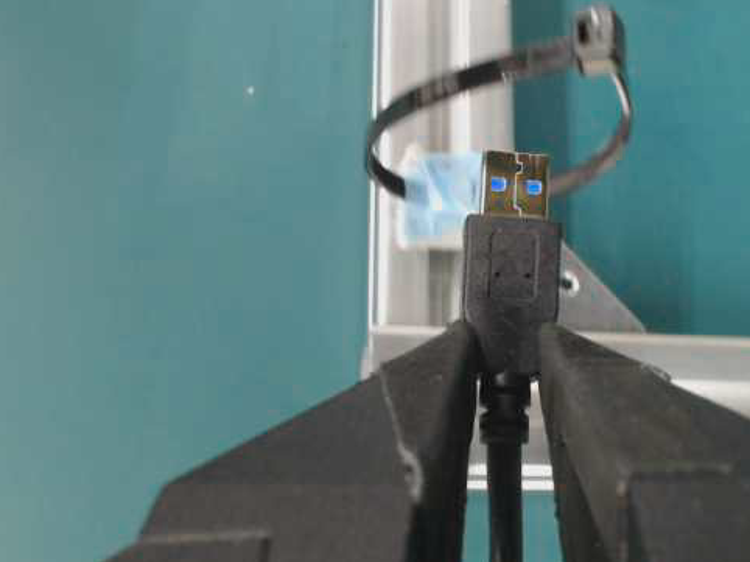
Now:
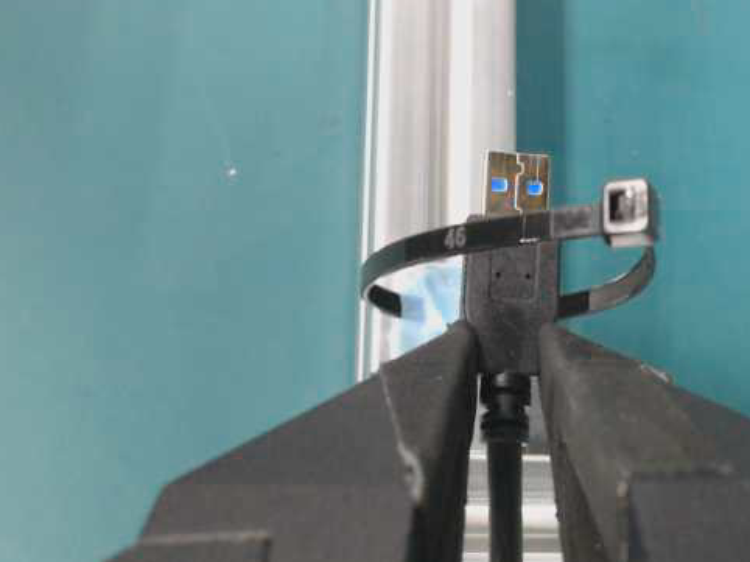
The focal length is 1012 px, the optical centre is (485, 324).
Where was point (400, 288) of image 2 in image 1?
[405, 173]
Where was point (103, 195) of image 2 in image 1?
[127, 113]
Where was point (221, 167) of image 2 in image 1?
[237, 87]
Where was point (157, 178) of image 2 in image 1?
[178, 97]
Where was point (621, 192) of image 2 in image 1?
[588, 19]
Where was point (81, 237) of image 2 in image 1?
[107, 152]
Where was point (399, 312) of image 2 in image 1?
[403, 196]
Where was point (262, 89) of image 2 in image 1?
[275, 16]
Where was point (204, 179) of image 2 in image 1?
[221, 99]
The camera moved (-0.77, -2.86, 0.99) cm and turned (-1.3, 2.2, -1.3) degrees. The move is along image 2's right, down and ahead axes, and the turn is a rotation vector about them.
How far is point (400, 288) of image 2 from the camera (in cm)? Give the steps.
Same point in image 1: (405, 173)
Lens distortion: small
With the camera's turn undone = (405, 173) rotated by (1.3, -2.2, 1.3) degrees = (369, 147)
Shift in y = 147 - 288 = -141 px
Pixels from centre = 147 - 324 = -177 px
Depth = (focal length * move down - pixels from centre * move ahead) / shift = (1012 * (-2.86) - (-177) * 0.99) / (-141) = (-2894.32 - (-175.23)) / (-141) = -2719.09 / (-141) = 19.3 cm
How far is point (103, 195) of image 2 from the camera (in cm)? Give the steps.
Same point in image 1: (127, 113)
Lens distortion: small
With the camera's turn undone = (127, 113) rotated by (1.3, -2.2, 1.3) degrees = (86, 77)
Shift in y = 77 - 195 = -118 px
Pixels from centre = 77 - 324 = -247 px
Depth = (focal length * move down - pixels from centre * move ahead) / shift = (1012 * (-2.86) - (-247) * 0.99) / (-118) = (-2894.32 - (-244.53)) / (-118) = -2649.79 / (-118) = 22.5 cm
